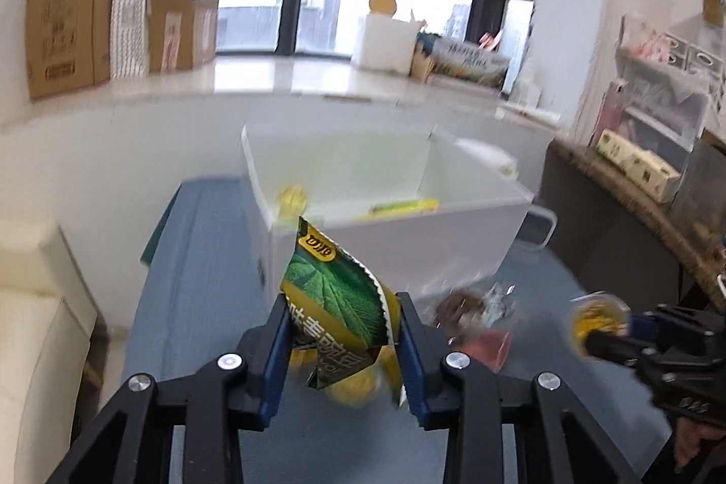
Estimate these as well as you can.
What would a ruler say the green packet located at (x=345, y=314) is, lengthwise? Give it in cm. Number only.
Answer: 5.4
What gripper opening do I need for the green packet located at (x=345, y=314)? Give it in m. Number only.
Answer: 0.033
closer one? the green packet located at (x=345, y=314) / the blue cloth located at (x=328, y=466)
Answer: green packet
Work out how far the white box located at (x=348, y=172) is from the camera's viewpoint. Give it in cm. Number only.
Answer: 43.9
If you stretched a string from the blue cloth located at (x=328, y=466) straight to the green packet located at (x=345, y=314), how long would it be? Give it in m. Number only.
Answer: 0.164
